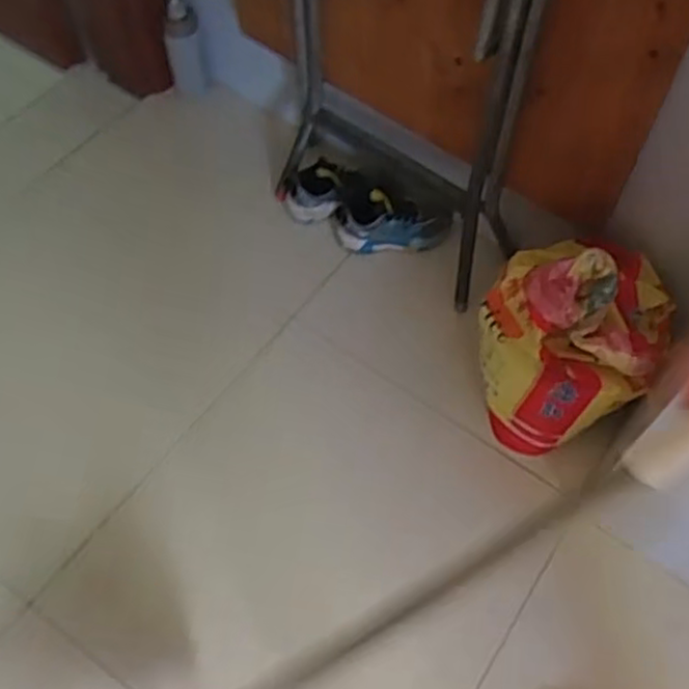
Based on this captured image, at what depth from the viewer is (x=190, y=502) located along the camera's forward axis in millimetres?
1383

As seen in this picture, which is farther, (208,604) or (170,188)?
(170,188)

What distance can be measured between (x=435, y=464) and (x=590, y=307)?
17.55 inches

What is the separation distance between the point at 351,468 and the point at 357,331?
244 millimetres

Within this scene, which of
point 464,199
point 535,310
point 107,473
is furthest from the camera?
point 107,473

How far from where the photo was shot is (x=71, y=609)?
1.117 metres

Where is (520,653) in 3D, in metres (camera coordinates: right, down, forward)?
(0.254, 0.440, 1.112)

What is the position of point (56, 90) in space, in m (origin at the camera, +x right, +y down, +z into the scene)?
(-0.623, -0.556, 1.705)

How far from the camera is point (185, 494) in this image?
1.384 metres

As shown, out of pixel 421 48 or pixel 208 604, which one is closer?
pixel 421 48

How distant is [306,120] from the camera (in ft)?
4.638

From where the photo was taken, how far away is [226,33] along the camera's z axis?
153.2cm

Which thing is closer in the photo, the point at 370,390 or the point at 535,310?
the point at 535,310

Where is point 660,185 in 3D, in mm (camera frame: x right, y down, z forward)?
(499, -251, 1155)

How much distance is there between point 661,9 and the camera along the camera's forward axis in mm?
841

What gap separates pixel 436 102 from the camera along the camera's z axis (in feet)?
3.837

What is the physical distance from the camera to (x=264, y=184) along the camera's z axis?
166.4 cm

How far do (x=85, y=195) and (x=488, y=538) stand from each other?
3.486ft

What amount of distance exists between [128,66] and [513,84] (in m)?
0.898

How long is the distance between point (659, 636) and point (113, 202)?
1309 mm

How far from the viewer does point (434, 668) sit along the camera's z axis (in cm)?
110.5

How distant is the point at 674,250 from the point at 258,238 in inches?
34.95

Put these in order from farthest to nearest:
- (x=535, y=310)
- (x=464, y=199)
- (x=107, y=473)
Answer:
(x=107, y=473), (x=464, y=199), (x=535, y=310)
